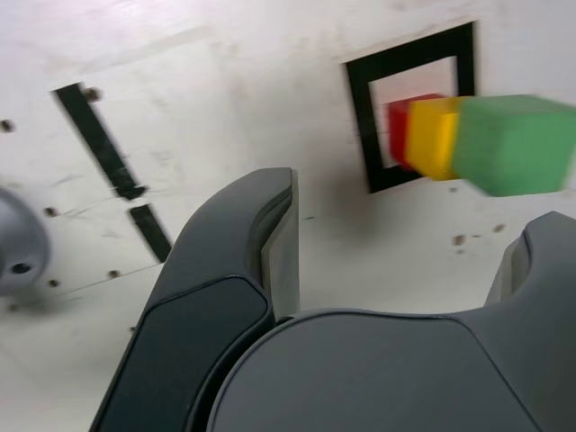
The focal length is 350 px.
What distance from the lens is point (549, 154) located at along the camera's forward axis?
0.155 meters

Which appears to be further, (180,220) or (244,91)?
(180,220)

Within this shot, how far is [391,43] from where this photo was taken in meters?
0.242

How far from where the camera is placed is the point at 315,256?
1.041ft

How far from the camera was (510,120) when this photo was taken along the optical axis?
0.149 meters

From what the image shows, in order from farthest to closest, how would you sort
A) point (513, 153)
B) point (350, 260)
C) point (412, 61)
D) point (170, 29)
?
point (350, 260) > point (412, 61) > point (170, 29) > point (513, 153)

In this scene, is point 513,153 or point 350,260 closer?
point 513,153

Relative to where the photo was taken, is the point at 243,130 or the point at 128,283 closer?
the point at 243,130

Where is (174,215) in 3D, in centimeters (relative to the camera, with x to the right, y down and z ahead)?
(-9.0, -0.1, 28.4)

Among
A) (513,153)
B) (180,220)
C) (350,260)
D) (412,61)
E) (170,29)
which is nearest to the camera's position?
(513,153)

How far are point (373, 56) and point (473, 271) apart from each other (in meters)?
0.233

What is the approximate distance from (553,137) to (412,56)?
0.127 m

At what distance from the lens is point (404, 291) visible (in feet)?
1.145

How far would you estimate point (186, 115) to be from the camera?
9.81 inches

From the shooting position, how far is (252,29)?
22.8cm

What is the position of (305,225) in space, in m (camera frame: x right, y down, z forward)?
(0.017, 0.008, 0.302)

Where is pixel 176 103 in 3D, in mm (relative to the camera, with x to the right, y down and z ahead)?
(-76, -79, 245)

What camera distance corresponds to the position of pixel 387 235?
316mm

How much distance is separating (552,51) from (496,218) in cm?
13.9

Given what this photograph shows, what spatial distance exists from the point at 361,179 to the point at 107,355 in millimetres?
297

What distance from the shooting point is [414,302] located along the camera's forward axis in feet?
1.174

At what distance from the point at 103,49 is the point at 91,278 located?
0.186 metres

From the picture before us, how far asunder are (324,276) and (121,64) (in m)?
0.236
